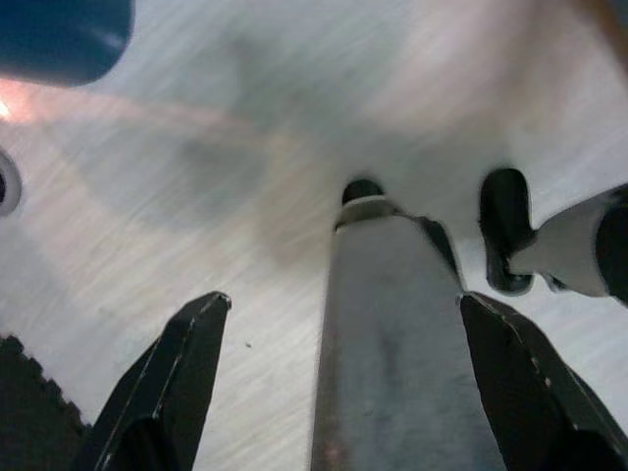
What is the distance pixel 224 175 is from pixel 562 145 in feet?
1.628

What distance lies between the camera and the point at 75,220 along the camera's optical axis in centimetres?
62.5

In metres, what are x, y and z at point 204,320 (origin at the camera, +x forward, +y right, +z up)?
(0.093, -0.026, -0.020)

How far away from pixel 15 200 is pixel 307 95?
480 millimetres

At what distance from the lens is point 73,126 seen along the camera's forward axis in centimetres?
59.9

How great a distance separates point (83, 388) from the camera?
2.295ft

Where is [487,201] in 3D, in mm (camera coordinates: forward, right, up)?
(557, 240, 43)

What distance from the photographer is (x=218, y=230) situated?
0.625 m

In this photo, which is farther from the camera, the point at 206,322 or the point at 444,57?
the point at 444,57

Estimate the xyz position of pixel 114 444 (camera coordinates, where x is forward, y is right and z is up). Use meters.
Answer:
(0.061, -0.031, -0.032)

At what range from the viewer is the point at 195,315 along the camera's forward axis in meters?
0.090

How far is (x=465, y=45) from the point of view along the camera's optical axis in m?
0.538

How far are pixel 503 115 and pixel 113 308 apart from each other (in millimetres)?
684

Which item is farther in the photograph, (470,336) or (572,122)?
(572,122)

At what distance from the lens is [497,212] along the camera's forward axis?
537 millimetres

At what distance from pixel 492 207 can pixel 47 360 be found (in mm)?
766

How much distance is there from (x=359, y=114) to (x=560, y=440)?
1.765 ft

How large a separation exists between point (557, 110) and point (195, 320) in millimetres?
629

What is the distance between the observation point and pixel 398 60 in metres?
0.547

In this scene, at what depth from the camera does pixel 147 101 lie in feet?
1.925

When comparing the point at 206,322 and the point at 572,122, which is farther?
the point at 572,122
